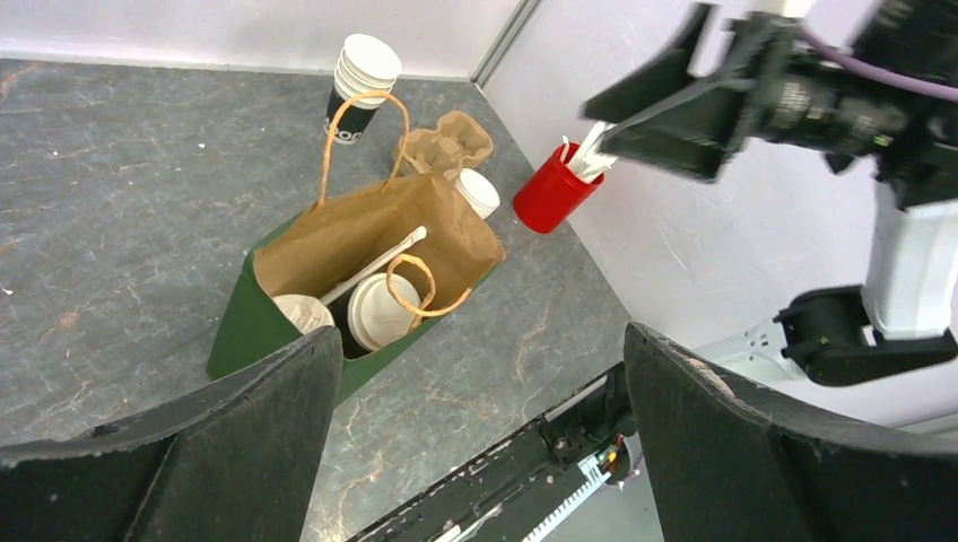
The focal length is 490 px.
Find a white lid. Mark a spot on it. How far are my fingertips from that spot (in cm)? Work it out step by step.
Where the fingertips would meet: at (480, 333), depth ≈ 14.9 cm
White lid: at (371, 55), depth ≈ 71.6 cm
Forward = object depth - fingertip depth = 71.6 - 14.9 = 56.7 cm
Right of the fingertips ≈ -16.8 cm
Down from the fingertips ≈ -33.8 cm
Straight-line distance = sqrt(forward^2 + right^2 + down^2) = sqrt(56.7^2 + (-16.8)^2 + (-33.8)^2) = 68.1 cm
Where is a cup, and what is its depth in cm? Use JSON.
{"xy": [374, 318], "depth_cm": 51.7}
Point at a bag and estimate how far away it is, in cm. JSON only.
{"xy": [330, 239], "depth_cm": 48.3}
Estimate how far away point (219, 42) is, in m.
0.757
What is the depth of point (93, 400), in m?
0.474
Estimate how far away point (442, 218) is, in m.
0.515
